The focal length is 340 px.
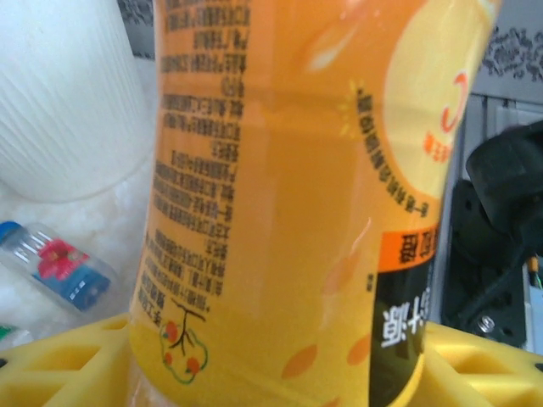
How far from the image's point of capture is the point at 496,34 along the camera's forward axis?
0.47 metres

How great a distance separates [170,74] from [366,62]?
0.114 feet

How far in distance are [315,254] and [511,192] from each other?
0.27 meters

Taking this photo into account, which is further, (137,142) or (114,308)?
(137,142)

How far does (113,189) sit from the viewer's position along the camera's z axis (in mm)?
453

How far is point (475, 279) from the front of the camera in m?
0.34

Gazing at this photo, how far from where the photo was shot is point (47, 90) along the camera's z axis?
32.5 cm

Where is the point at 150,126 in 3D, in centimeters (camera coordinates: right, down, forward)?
(-17.0, -11.7, 49.0)

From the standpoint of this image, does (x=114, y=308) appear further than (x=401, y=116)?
Yes

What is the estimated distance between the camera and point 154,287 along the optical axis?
6.3 cm

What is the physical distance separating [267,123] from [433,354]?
2.25 inches

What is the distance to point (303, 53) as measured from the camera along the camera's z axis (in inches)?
1.96

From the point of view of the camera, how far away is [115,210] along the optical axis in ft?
1.41

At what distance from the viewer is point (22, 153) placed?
36.5 centimetres

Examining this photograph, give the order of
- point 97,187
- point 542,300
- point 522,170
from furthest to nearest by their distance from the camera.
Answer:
point 97,187 → point 542,300 → point 522,170

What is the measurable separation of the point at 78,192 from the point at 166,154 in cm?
43.5

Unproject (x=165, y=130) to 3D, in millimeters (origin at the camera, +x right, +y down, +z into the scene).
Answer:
(-19, -14, 63)

